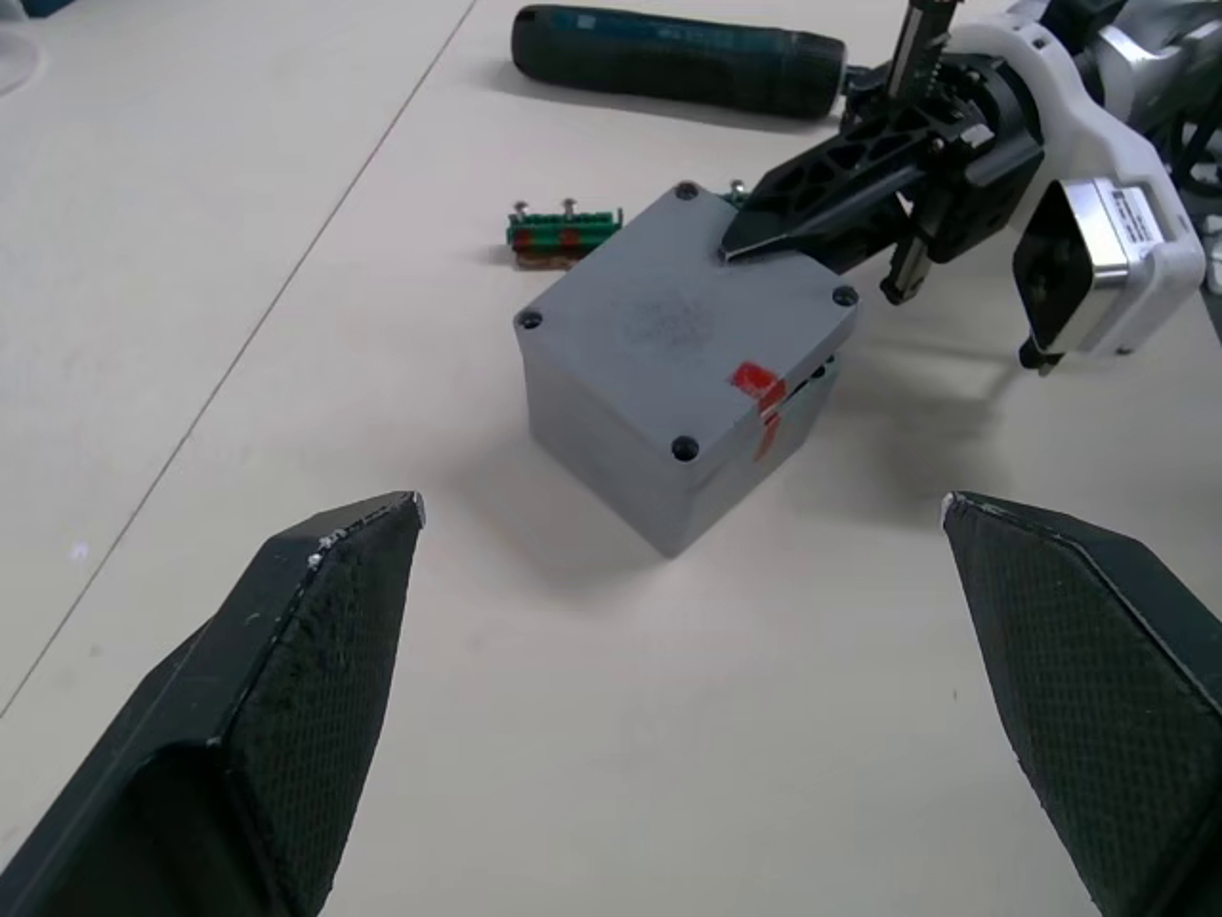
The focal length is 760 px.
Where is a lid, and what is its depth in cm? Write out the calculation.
Pixel: (678, 316)
Edges: (595, 251), (785, 393)
Span in pixels = √((785 - 595)² + (393 - 251)²) = 237 px
Actual span ≈ 7.2 cm
Depth = focal length · actual span / span in pixels = 760 · 7.2 / 237 = 23.1 cm
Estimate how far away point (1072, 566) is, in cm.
7.3
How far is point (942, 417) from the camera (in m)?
0.280
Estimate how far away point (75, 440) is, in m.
0.256
